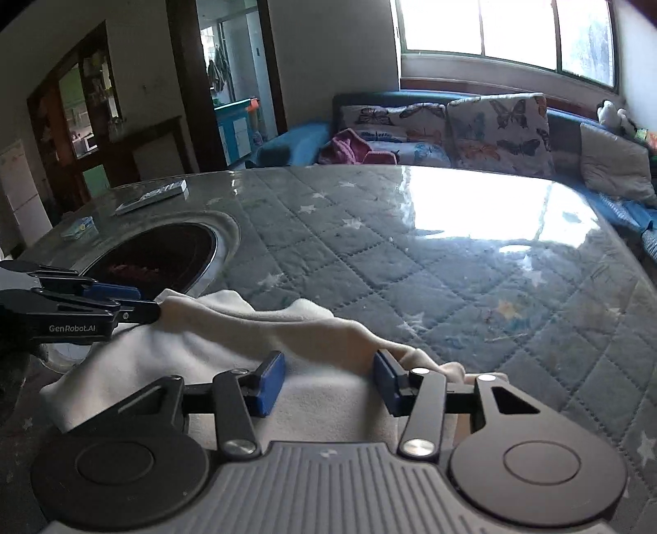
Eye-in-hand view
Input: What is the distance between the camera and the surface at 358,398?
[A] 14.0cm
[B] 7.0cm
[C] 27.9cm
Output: [A]
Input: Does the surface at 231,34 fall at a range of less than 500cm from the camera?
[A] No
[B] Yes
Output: [B]
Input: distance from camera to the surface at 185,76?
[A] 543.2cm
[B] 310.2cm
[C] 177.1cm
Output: [C]
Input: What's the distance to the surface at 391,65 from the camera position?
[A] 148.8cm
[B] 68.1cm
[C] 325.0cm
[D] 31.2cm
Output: [A]
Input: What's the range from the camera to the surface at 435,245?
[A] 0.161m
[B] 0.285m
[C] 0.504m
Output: [B]
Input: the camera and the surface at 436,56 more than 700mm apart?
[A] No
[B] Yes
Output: [B]
